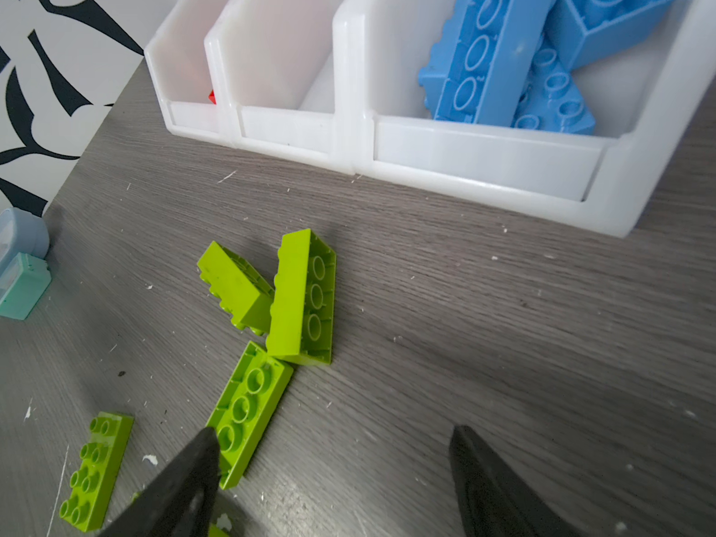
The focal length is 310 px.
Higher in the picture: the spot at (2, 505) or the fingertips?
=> The fingertips.
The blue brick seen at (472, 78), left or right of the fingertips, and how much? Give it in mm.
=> 62 mm right.
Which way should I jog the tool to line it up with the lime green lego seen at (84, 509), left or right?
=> Left.
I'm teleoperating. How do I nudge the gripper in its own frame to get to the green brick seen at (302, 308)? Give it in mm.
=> 15 mm left, then 3 mm up, then 64 mm forward.
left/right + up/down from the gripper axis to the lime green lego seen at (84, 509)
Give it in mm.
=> 164 mm left, then 137 mm down.
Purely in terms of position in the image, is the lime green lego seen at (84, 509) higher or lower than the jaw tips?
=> Lower.
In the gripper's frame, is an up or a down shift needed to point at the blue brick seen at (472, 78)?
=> Up.
